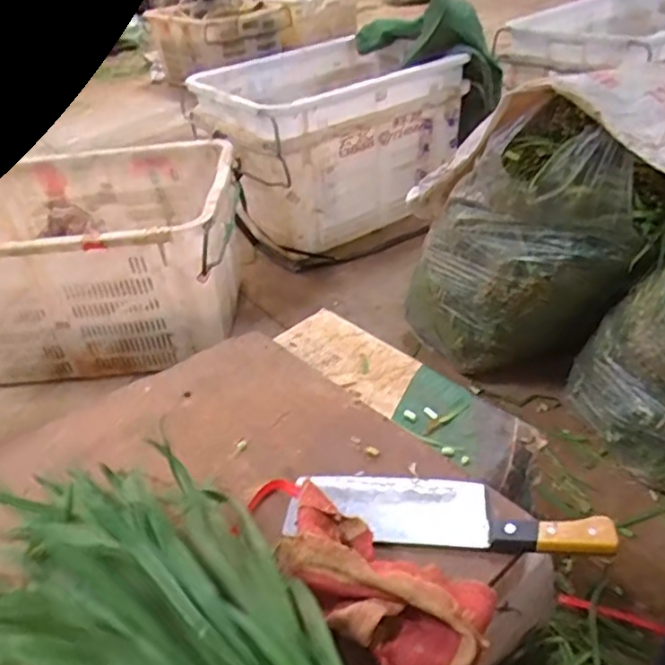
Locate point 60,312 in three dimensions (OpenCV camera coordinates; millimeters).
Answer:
(-526, -39, 1221)

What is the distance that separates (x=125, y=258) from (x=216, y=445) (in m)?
0.625

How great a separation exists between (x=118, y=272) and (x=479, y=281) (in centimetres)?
64.7

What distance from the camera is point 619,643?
2.652 feet

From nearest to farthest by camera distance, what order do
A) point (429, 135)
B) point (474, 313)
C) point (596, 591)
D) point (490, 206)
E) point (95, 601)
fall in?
1. point (95, 601)
2. point (596, 591)
3. point (490, 206)
4. point (474, 313)
5. point (429, 135)

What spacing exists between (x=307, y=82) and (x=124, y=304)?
3.032 ft

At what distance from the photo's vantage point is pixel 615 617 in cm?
83.0

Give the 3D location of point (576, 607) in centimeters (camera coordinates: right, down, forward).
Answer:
(32.7, 36.8, 84.5)

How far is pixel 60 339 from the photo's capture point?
126.3 centimetres

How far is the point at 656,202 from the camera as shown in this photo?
2.879 feet

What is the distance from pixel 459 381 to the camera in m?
1.264

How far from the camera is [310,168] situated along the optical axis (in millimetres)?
1478

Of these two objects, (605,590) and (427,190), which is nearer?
(605,590)

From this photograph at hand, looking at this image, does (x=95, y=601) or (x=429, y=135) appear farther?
(x=429, y=135)

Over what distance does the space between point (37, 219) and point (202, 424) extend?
1.097m

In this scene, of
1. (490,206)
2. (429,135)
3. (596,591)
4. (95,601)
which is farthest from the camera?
(429,135)

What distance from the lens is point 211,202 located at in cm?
116.9

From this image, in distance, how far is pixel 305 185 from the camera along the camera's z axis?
1.509m

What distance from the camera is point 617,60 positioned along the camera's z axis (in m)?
1.574

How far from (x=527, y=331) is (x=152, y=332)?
2.354ft

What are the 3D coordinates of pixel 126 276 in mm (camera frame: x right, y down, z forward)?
(-381, -104, 1170)

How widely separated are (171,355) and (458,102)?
100.8 cm

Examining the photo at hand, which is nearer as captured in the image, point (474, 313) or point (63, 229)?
point (474, 313)
